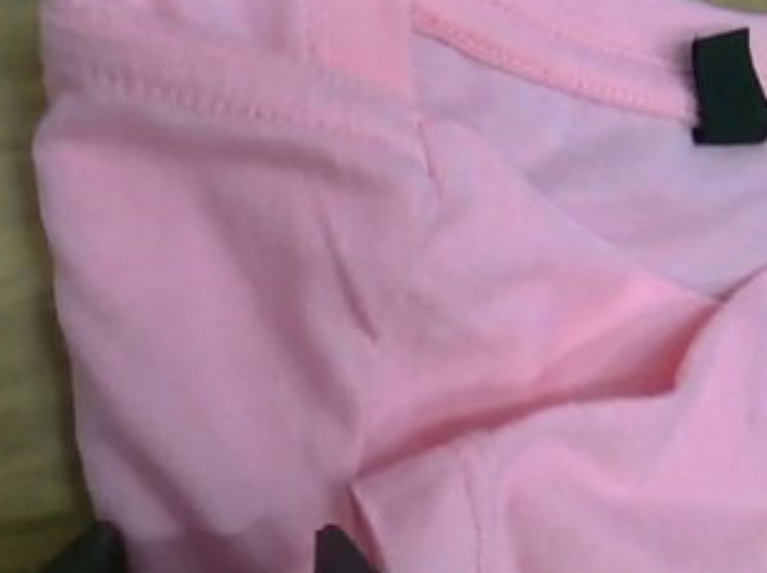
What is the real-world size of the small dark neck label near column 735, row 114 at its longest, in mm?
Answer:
20 mm
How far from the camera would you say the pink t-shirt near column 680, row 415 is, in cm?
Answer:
17.5 cm
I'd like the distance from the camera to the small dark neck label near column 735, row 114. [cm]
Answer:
17.7 cm
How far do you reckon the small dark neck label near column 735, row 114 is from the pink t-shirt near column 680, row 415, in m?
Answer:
0.056 m
